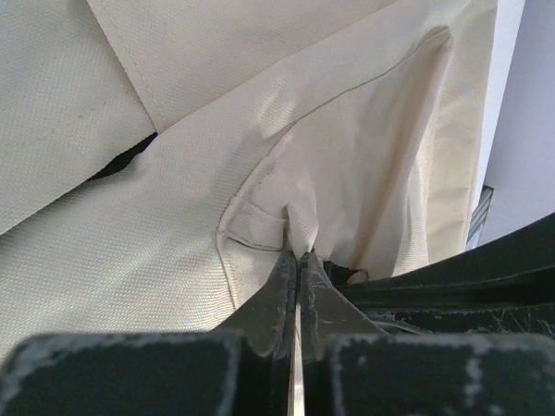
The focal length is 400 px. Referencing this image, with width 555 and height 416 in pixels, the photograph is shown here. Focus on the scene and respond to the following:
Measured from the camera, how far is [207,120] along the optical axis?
14.1 cm

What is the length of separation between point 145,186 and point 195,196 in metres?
0.017

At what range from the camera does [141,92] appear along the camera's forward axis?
0.128 meters

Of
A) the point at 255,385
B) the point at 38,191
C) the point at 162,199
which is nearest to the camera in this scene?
the point at 255,385

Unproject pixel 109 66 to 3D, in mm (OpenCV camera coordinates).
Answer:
(-50, -42, 122)

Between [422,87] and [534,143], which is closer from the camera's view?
[422,87]

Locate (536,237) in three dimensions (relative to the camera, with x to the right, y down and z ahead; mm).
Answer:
(98, 11, 143)

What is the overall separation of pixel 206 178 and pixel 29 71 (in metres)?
0.059

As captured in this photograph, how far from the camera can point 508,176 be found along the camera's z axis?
692 millimetres

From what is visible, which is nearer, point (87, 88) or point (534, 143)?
point (87, 88)

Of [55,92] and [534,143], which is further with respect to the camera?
[534,143]

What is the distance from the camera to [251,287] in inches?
6.35

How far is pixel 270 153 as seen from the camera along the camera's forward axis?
161 mm

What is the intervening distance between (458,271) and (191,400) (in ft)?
0.509

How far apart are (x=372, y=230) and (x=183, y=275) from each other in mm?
113

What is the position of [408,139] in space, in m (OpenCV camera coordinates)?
(0.070, -0.037, 0.210)

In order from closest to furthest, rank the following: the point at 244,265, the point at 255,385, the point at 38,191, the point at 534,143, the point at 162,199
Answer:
the point at 255,385, the point at 38,191, the point at 162,199, the point at 244,265, the point at 534,143

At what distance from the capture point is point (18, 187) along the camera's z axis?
0.110 meters

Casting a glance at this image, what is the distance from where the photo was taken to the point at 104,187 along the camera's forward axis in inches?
4.95

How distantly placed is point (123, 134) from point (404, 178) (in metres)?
0.143

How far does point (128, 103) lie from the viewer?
12.7 cm

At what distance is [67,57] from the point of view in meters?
0.114
